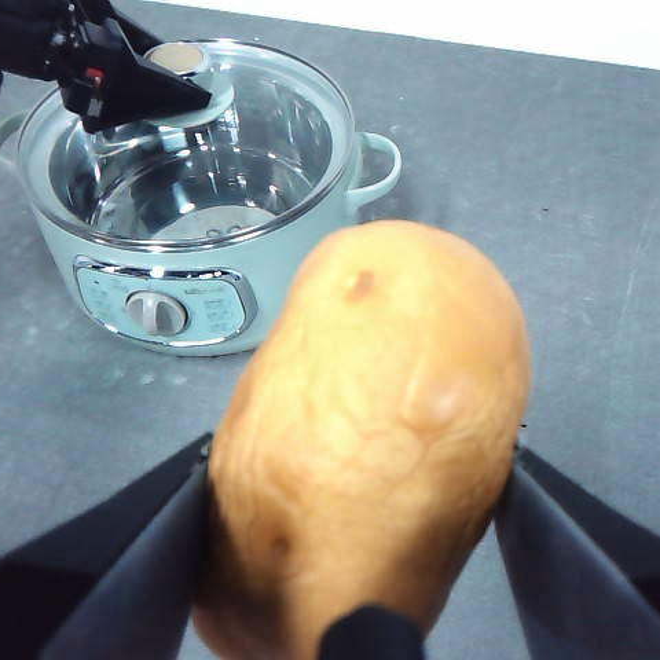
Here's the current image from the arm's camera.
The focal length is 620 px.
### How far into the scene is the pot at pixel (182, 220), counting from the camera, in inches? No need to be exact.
22

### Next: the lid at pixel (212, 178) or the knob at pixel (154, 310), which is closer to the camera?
knob

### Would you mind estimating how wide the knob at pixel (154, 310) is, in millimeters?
39

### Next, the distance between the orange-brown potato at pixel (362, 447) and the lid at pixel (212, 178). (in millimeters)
506

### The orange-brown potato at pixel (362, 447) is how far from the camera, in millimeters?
90

